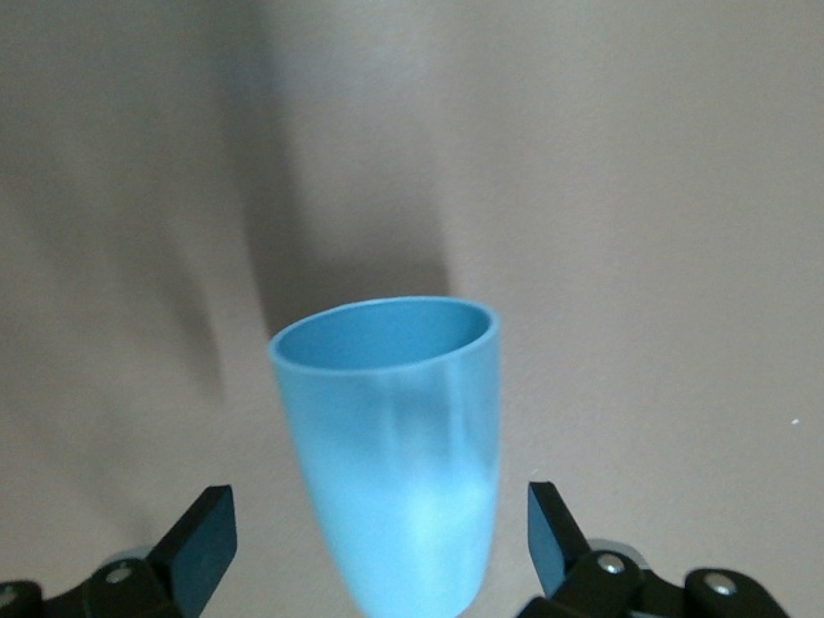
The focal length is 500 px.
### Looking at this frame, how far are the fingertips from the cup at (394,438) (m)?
0.034 meters

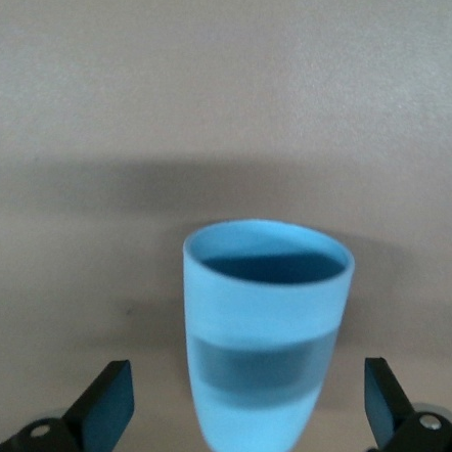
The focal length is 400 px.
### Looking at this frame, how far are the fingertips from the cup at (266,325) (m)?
0.022 meters

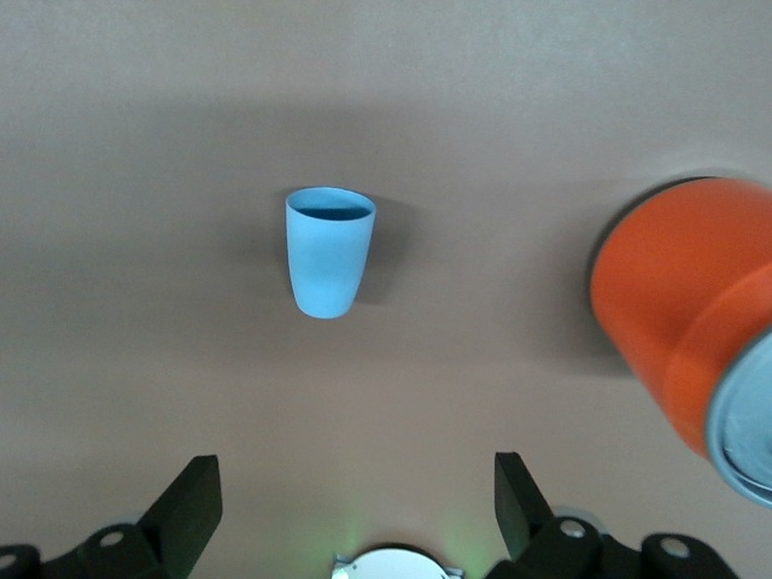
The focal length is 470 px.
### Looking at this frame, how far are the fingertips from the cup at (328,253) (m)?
0.252 meters

